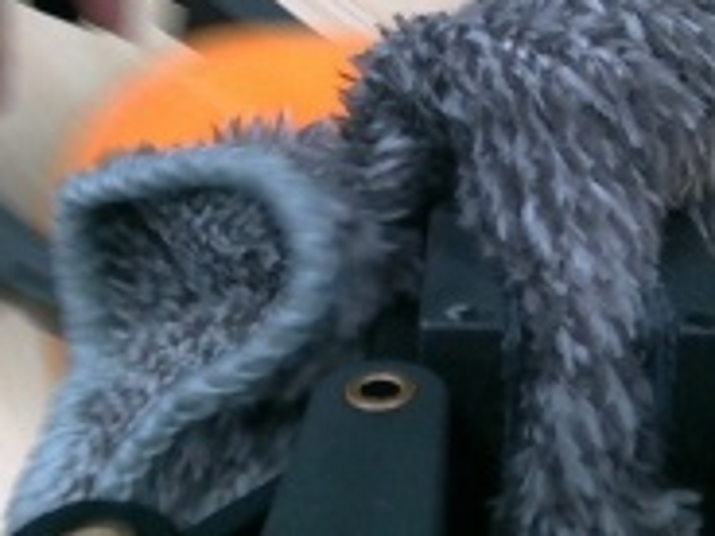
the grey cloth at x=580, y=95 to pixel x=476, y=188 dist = 14 millimeters
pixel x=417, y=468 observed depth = 62 millimeters
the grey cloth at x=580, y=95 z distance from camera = 77 millimeters
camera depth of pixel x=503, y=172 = 78 millimeters
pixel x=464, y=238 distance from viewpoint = 83 millimeters
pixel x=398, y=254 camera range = 92 millimeters
